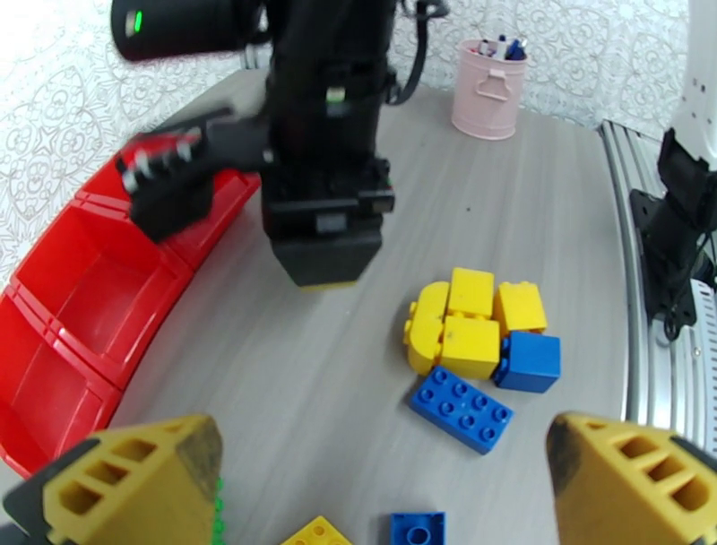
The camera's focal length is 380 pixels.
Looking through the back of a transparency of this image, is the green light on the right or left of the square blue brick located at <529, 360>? right
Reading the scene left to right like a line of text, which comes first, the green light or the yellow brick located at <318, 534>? the green light
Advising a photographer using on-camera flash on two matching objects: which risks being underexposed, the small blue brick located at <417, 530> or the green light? the small blue brick
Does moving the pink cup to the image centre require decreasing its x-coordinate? yes
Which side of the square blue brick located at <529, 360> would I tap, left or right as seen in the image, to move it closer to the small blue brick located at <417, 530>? right
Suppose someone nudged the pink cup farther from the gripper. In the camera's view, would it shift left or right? right
